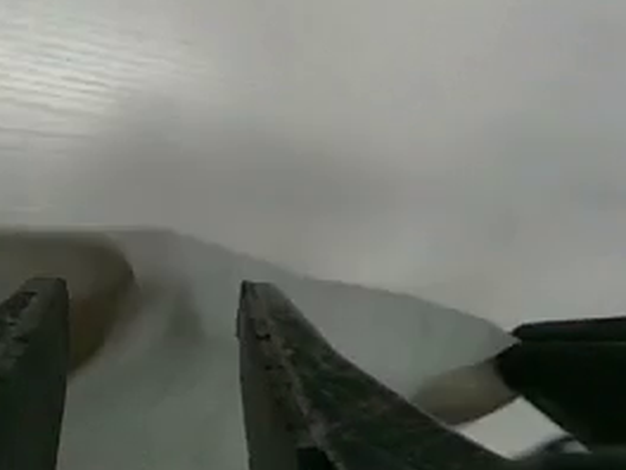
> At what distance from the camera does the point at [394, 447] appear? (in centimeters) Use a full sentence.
Seen from the camera, the point at [394, 447] lies at a depth of 8.3 cm.
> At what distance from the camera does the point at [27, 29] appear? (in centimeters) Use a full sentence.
Seen from the camera, the point at [27, 29] lies at a depth of 29.0 cm.
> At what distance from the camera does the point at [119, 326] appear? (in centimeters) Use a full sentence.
Seen from the camera, the point at [119, 326] lies at a depth of 31.9 cm.
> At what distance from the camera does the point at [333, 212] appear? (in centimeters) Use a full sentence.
Seen from the camera, the point at [333, 212] lies at a depth of 38.1 cm.
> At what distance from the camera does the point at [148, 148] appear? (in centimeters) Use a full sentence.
Seen from the camera, the point at [148, 148] lies at a depth of 32.3 cm.
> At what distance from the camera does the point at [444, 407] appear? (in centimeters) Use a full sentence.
Seen from the camera, the point at [444, 407] lies at a depth of 27.7 cm.
